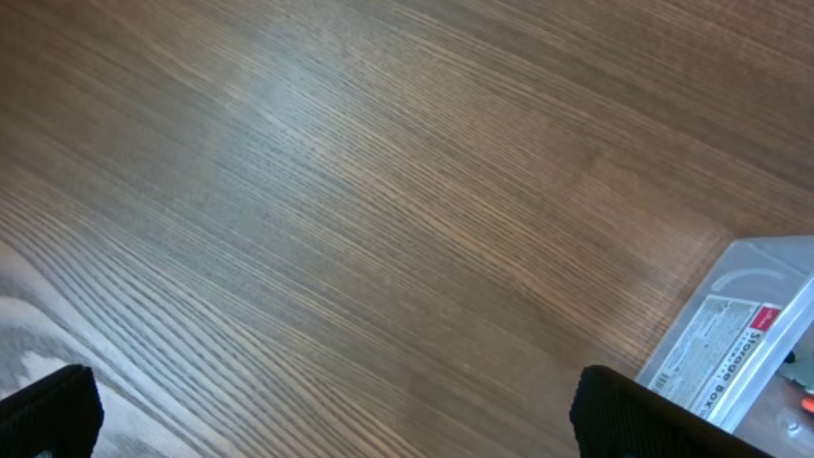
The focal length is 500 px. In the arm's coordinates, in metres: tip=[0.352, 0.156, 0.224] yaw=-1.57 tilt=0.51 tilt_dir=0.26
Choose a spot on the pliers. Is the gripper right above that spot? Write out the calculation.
Pliers: pixel (802, 370)
Spot straight below the gripper: (391, 276)
Error right in the image ≈ 0.243 m
Error up in the image ≈ -0.050 m
Image right, in the arm's axes = (cos(yaw), sin(yaw)) = (cos(-1.57), sin(-1.57)) = (0.001, -1.000)
Image up, in the arm's axes = (-sin(yaw), cos(yaw)) = (1.000, 0.001)
Move = error right · image right + error up · image up = 0.243 · (0.001, -1.000) + (-0.050) · (1.000, 0.001) = (-0.050, -0.243) m
New position = tip + move = (0.352, 0.156) + (-0.050, -0.243) = (0.302, -0.087) m
Length of the move = √((-0.050)² + (-0.243)²) = 0.248 m
Lined up (within 0.02 m)? 0.248 ≥ 0.02, so no
